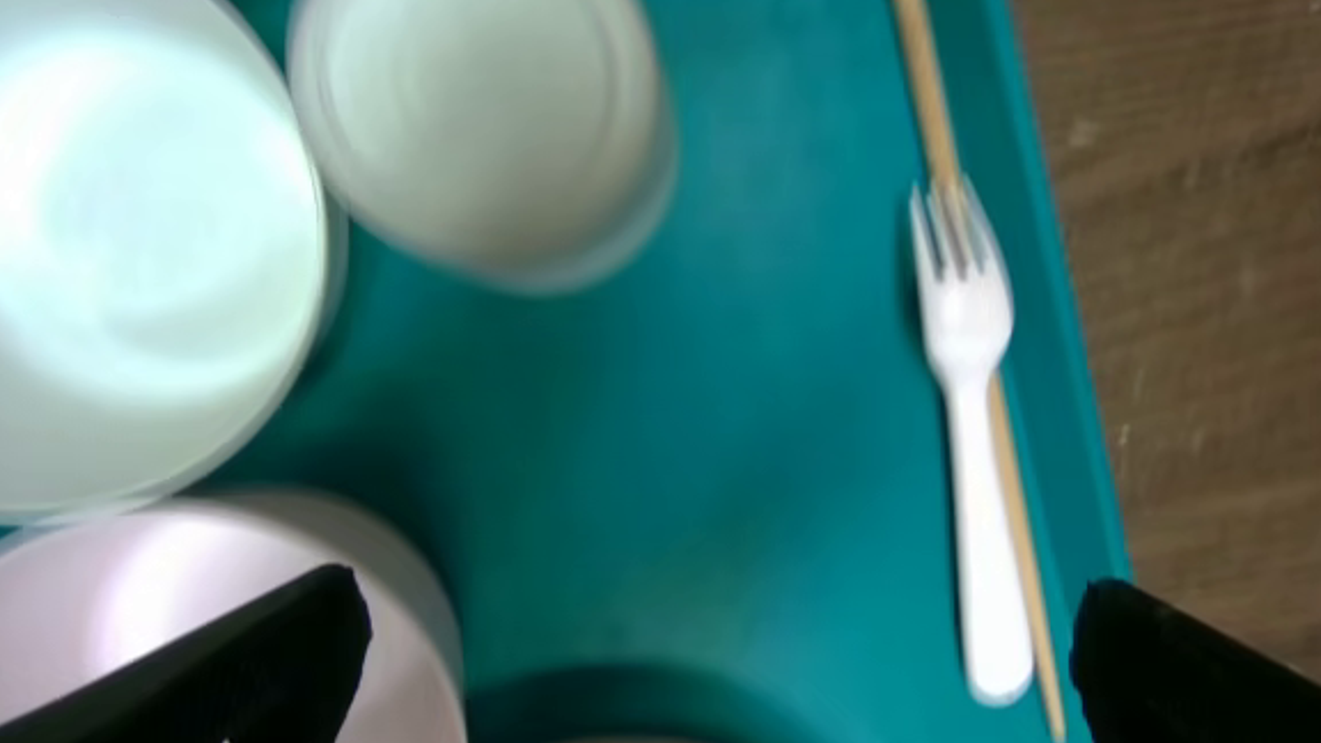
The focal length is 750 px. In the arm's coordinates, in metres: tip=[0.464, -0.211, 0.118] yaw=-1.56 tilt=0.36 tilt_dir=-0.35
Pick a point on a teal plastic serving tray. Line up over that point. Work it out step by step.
Teal plastic serving tray: at (645, 448)
Where the gripper would land: (664, 410)
Offset right in the image ≈ -0.005 m
Offset up in the image ≈ -0.011 m
Image right, in the arm's axes = (cos(yaw), sin(yaw)) = (cos(-1.56), sin(-1.56)) = (0.011, -1.000)
Image up, in the arm's axes = (-sin(yaw), cos(yaw)) = (1.000, 0.011)
Move = offset right × image right + offset up × image up = -0.005 × (0.011, -1.000) + (-0.011) × (1.000, 0.011) = (-0.011, 0.005) m
Goal = tip + move = (0.464, -0.211) + (-0.011, 0.005) = (0.453, -0.206) m
Distance to move = √((-0.011)² + 0.005²) = 0.012 m
Lined up to begin with (within 0.02 m)? 0.012 < 0.02, so yes
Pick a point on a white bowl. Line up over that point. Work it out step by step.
White bowl: at (106, 585)
Where the gripper would land: (664, 410)
Offset right in the image ≈ -0.143 m
Offset up in the image ≈ -0.040 m
Image right, in the arm's axes = (cos(yaw), sin(yaw)) = (cos(-1.56), sin(-1.56)) = (0.011, -1.000)
Image up, in the arm's axes = (-sin(yaw), cos(yaw)) = (1.000, 0.011)
Move = offset right × image right + offset up × image up = -0.143 × (0.011, -1.000) + (-0.040) × (1.000, 0.011) = (-0.042, 0.143) m
Goal = tip + move = (0.464, -0.211) + (-0.042, 0.143) = (0.422, -0.068) m
Distance to move = √((-0.042)² + 0.143²) = 0.149 m
Lined up to begin with (within 0.02 m)? 0.149 ≥ 0.02, so no
